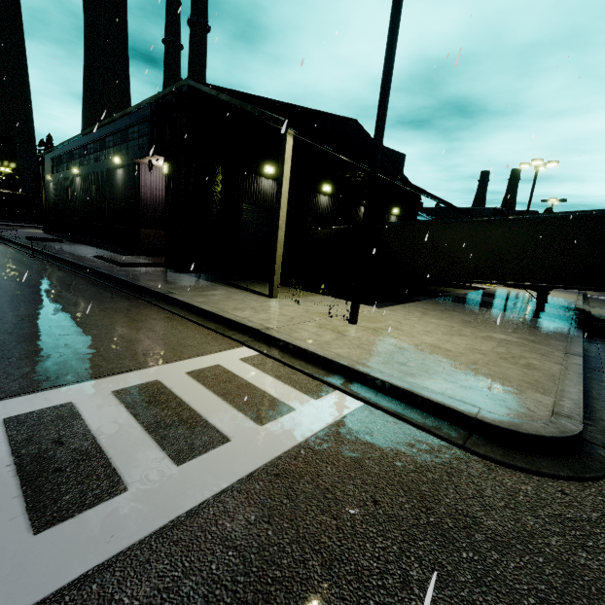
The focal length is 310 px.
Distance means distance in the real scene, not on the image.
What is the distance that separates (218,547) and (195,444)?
1.23 meters

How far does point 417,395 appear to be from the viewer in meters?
4.47

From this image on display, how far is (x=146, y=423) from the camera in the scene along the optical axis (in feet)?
11.9

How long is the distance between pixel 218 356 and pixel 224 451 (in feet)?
8.78

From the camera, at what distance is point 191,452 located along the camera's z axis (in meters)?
3.22

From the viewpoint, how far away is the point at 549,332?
32.2 ft

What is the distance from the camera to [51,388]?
13.6 feet

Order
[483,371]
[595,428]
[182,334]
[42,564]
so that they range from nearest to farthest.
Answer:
[42,564]
[595,428]
[483,371]
[182,334]

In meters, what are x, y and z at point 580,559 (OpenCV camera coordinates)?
(2.22, 2.06, 2.49)

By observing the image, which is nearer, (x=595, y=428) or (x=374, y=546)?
(x=374, y=546)

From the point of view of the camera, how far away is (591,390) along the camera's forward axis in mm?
5875

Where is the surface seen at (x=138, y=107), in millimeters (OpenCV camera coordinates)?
(-8350, -9937, 15881)

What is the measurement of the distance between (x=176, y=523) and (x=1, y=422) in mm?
2495

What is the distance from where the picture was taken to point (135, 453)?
3129 mm

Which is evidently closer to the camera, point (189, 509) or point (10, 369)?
point (189, 509)

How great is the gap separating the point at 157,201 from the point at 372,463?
18.3 m

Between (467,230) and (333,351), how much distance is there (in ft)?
36.1

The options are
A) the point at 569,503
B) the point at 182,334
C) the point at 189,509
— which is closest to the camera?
the point at 189,509

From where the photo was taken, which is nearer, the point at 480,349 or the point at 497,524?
the point at 497,524

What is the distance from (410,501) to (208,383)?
3103mm

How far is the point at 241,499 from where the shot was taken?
8.93 feet

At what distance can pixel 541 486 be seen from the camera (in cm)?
326

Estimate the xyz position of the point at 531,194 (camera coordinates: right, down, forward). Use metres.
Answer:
(18.03, -8.52, 24.40)
